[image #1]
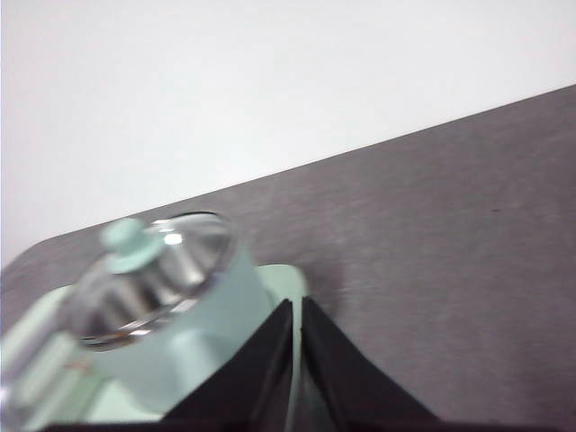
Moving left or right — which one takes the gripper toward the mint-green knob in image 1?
left
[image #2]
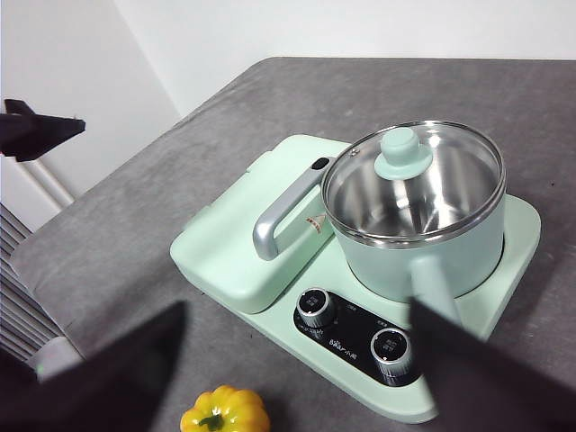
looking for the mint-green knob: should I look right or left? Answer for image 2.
right
